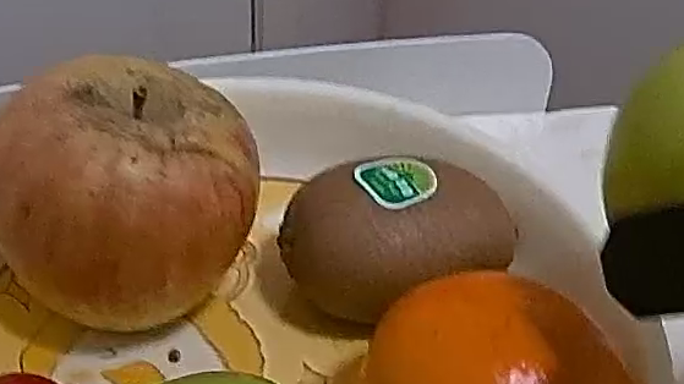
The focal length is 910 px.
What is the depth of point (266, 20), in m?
1.246
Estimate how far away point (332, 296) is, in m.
0.229
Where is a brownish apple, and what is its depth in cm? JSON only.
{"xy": [119, 169], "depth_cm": 19.9}
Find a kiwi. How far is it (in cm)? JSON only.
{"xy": [371, 229], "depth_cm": 22.2}
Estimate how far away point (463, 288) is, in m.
0.188
